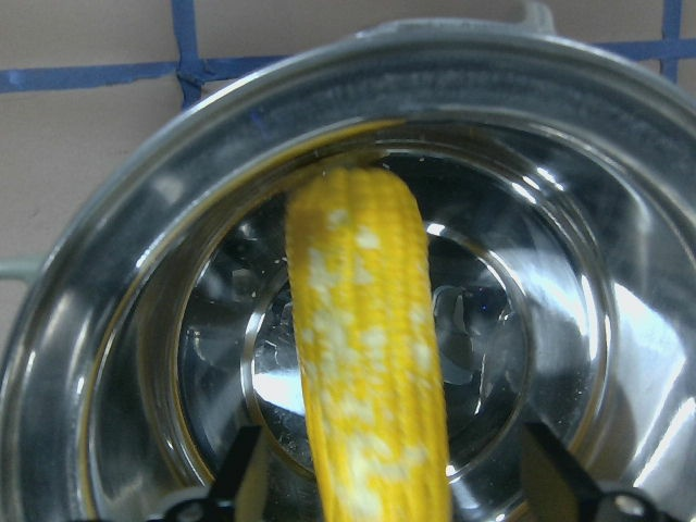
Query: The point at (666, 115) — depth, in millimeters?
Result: I'd say 136 millimeters.
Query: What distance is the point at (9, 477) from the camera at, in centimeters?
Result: The camera is 13.2 centimeters from the point at (9, 477).
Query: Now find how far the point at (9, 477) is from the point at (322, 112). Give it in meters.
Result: About 0.127 meters.
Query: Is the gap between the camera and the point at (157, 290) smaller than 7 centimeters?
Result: No
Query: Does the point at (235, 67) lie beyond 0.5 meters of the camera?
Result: No
